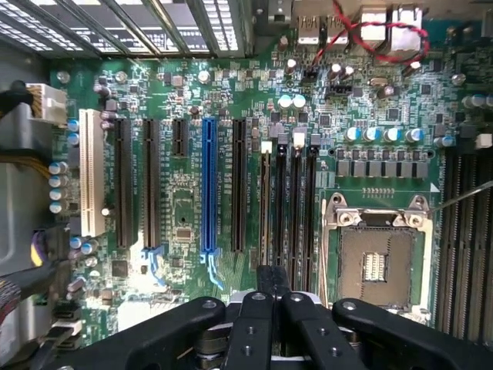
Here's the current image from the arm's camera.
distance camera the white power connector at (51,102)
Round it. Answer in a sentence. That's 8 inches.
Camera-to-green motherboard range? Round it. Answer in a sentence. Its depth is about 8 inches.
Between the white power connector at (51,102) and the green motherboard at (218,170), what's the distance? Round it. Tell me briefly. Around 5 inches, point to point.
